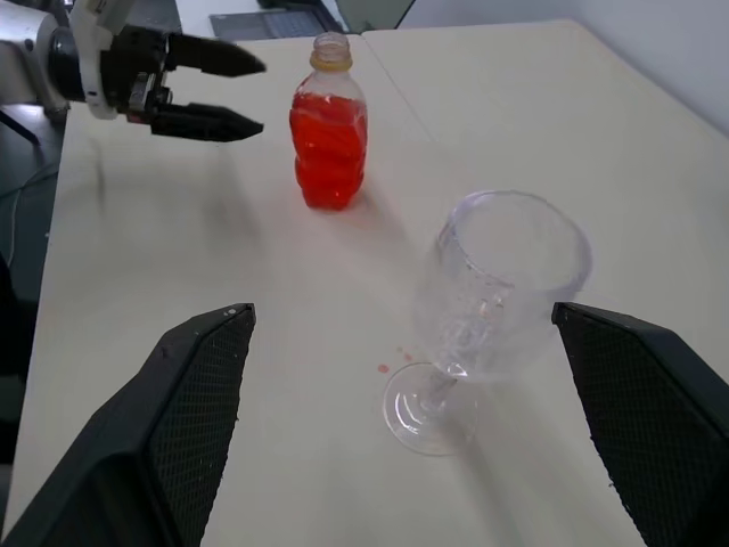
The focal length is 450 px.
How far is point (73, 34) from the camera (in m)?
0.300
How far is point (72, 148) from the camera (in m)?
0.450
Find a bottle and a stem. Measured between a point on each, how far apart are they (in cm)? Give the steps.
Bottle: at (327, 116), depth ~ 34.7 cm
Stem: at (434, 396), depth ~ 32.1 cm
Offset in the image plane ~ 22.4 cm
Depth offset = 34.7 - 32.1 = 2.6 cm
Total distance = sqrt(offset in the image plane**2 + depth offset**2) = sqrt(22.4**2 + 2.6**2) = 22.6 cm
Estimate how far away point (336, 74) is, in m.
0.343
